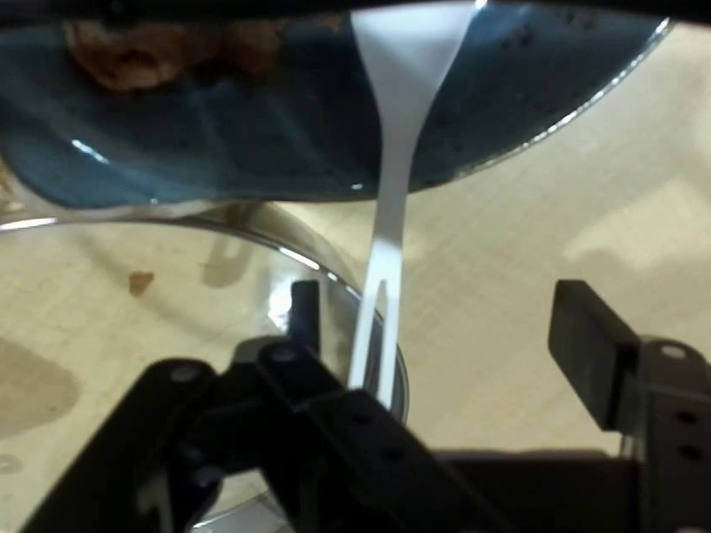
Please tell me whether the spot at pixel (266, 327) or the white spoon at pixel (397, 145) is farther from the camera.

The spot at pixel (266, 327)

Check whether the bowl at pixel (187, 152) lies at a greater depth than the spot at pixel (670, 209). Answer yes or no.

No

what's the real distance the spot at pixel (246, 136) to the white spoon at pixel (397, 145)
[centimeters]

3.8 cm

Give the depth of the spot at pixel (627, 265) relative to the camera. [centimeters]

26.7 cm

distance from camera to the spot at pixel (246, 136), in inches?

6.1 in

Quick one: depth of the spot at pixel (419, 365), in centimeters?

27.1 cm

